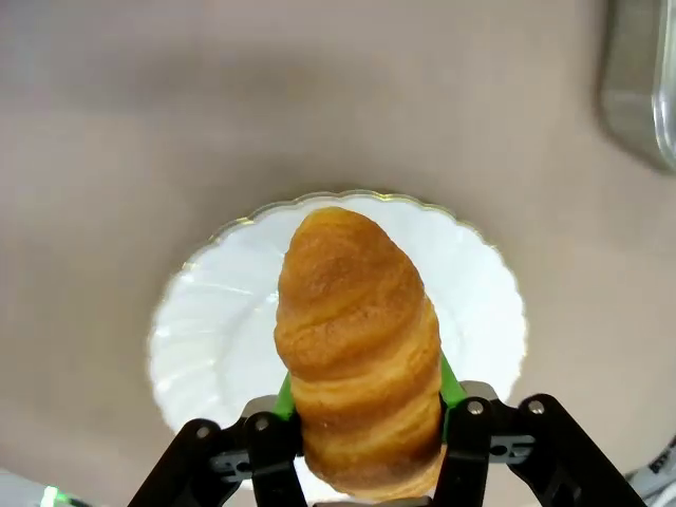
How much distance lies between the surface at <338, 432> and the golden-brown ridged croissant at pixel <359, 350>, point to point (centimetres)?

2.6

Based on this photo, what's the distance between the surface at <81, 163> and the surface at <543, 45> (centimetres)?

23.6

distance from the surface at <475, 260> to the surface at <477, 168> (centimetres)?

4.6

